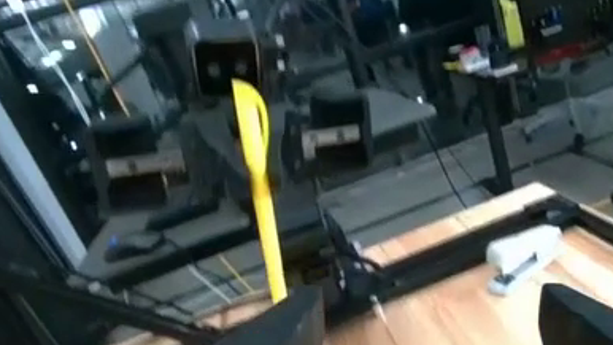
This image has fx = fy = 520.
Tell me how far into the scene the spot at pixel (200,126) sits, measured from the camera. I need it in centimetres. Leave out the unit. 34.6
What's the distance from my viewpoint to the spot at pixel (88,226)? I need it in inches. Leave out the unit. 142.2
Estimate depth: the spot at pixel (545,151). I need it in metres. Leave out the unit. 3.391
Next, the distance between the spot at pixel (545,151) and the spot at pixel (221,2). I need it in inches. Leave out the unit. 135.4
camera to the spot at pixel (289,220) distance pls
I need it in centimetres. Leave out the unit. 65.1
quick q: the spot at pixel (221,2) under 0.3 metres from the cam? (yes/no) No.
